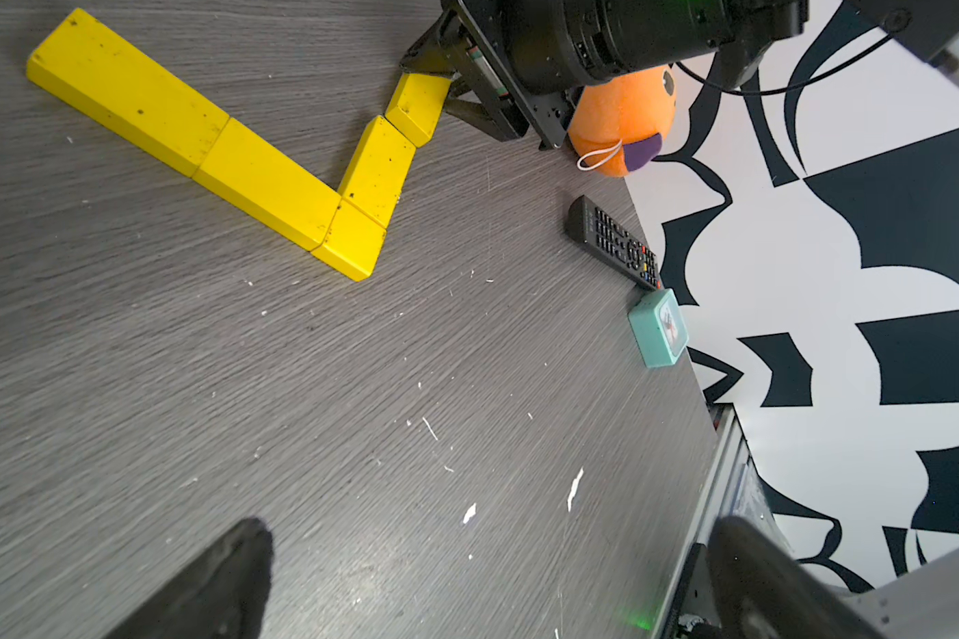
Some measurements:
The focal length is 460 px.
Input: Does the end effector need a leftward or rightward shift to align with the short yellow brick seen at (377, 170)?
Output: Left
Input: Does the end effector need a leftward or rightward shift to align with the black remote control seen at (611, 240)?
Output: Right
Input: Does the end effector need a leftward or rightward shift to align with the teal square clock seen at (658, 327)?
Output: Right
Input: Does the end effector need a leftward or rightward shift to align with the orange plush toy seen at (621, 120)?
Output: Right
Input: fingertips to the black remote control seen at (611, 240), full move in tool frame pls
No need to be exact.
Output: 0.13 metres to the right, 0.07 metres down and 0.35 metres forward
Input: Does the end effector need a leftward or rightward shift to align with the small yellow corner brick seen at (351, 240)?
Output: Left
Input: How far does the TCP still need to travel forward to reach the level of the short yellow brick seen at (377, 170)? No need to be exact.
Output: 0.20 metres
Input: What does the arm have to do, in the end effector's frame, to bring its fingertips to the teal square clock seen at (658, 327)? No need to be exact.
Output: 0.18 metres to the right, 0.15 metres down and 0.33 metres forward
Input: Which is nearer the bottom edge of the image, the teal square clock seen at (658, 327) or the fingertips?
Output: The fingertips
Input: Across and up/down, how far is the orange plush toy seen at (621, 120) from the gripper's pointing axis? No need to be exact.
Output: 0.12 metres to the right and 0.03 metres up
